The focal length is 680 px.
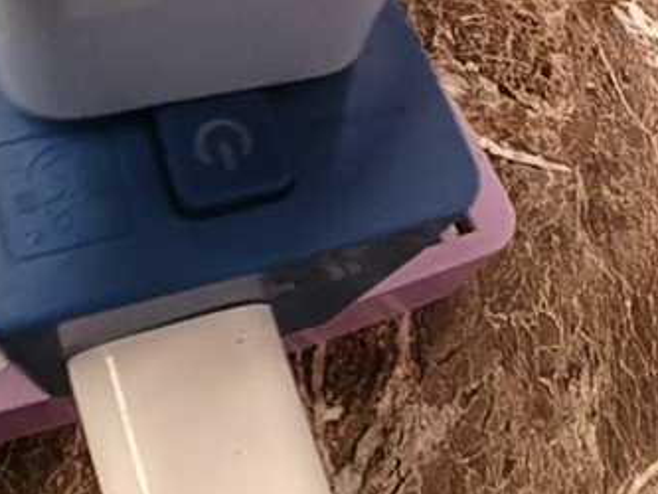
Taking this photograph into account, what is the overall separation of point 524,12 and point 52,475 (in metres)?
0.21

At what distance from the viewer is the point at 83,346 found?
6.8cm

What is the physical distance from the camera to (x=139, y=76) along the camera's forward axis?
5.7 centimetres

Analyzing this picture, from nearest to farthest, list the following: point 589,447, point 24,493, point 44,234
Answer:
point 44,234 → point 24,493 → point 589,447

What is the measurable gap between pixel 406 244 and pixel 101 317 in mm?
33

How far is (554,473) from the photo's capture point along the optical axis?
0.533 feet

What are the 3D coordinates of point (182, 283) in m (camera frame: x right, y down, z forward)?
(-0.014, 0.003, 0.062)

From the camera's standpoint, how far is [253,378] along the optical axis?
0.242ft

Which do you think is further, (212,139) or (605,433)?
(605,433)

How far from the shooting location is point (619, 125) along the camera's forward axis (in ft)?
0.71

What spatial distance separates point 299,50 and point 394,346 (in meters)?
0.11

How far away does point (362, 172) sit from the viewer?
7.0cm

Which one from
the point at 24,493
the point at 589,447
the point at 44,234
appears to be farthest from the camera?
the point at 589,447

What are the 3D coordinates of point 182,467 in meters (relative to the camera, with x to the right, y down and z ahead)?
(-0.015, 0.024, 0.070)

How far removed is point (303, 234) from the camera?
0.07m

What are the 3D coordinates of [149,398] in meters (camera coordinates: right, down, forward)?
(-0.019, 0.017, 0.070)

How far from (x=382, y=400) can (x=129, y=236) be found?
108 millimetres

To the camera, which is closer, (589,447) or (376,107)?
(376,107)

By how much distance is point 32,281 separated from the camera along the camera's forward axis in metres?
0.06

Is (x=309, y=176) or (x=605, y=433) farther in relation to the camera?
(x=605, y=433)

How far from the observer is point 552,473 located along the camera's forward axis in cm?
16.2

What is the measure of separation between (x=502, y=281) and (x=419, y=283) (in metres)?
0.05
